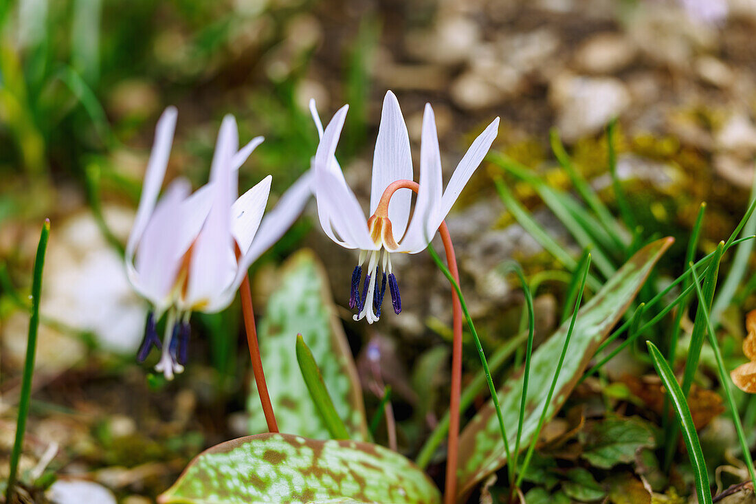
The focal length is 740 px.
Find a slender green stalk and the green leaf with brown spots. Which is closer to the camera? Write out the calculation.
Slender green stalk: at (28, 359), depth ≈ 19.2 cm
Green leaf with brown spots: at (543, 367), depth ≈ 21.6 cm
Compare the depths: 19.2 < 21.6
Answer: slender green stalk
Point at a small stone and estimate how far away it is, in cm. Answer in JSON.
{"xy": [586, 104], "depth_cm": 34.3}
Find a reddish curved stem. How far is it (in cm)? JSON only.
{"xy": [454, 344], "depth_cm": 19.9}
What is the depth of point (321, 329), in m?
0.25
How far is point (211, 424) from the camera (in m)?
0.31
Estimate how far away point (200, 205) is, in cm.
17.3
